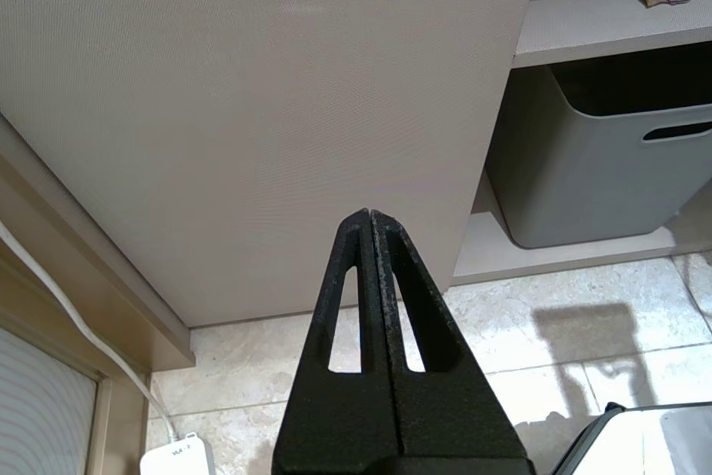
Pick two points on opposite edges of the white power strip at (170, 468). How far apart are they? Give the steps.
True span ≈ 10.6 cm
Endpoints: (140, 471), (213, 464)
Span in pixels = √((213 - 140)² + (471 - 464)²) = 73 px
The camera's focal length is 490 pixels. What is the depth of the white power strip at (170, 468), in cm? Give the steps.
Depth = focal length × true span / span in pixels = 490 × 10.6 / 73 = 71.2 cm
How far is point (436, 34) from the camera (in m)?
0.363
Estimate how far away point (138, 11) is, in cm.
32.0
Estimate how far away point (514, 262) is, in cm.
76.0
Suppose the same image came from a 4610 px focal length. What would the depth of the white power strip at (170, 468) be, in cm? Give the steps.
Depth = focal length × true span / span in pixels = 4610 × 10.6 / 73 = 669.4 cm
